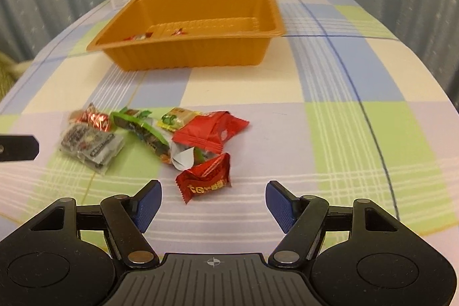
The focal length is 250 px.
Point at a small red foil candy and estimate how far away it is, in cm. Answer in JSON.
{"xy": [203, 178], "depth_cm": 19.0}
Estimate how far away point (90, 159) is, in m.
0.222
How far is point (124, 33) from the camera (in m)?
0.389
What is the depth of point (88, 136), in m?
0.244
